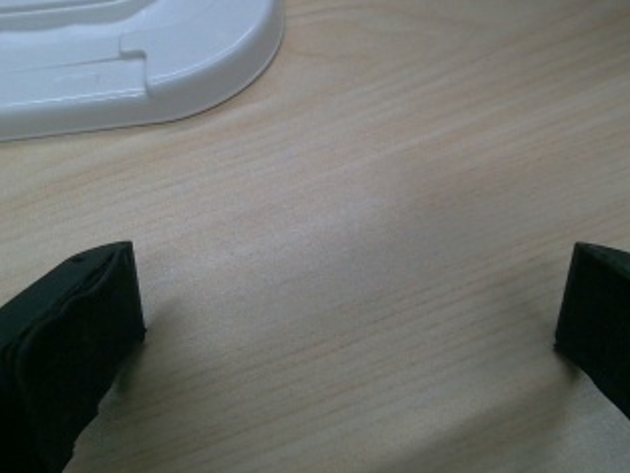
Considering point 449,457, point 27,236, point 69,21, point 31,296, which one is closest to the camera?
point 31,296

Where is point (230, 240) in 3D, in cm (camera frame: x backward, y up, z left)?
(-11.2, -0.1, 2.2)

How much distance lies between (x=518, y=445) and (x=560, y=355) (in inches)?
0.90

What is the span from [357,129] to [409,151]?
16 millimetres

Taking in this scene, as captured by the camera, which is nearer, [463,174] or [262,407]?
[262,407]

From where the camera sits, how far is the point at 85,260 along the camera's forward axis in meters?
0.08

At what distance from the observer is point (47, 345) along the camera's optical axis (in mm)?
61

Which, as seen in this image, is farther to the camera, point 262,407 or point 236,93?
point 236,93

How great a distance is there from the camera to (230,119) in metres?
0.13

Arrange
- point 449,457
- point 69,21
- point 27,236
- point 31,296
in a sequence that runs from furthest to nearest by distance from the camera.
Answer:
point 69,21 → point 27,236 → point 449,457 → point 31,296

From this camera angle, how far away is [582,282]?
0.257 feet

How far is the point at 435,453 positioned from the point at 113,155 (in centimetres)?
11.2

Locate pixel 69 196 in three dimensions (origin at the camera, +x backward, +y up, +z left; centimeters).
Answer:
(-11.8, 1.1, 6.7)

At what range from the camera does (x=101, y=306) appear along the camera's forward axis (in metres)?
0.07

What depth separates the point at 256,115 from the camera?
0.424 ft

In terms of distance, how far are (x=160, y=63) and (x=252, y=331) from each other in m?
0.08

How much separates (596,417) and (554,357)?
1.4cm

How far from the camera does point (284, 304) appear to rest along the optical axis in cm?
10.4

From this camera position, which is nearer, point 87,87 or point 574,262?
point 574,262

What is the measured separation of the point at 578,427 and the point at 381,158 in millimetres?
79

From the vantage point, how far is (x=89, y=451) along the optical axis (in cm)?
9.1

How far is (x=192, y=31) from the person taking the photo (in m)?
0.13

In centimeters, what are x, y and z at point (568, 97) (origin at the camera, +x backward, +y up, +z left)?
(-13.2, 4.2, -7.7)
